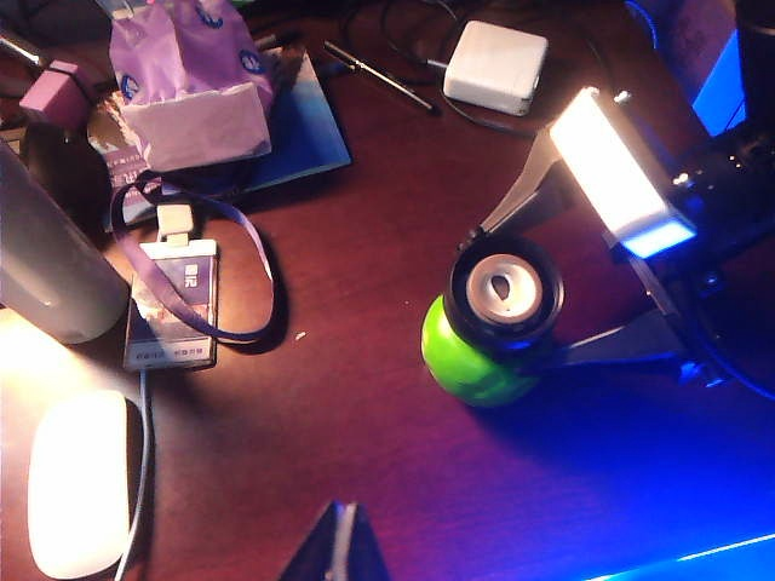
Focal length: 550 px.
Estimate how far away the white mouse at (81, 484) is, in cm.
33.8
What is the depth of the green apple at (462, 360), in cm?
33.0
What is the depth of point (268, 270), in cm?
41.6
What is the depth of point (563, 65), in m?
0.53
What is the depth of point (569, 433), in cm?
36.4
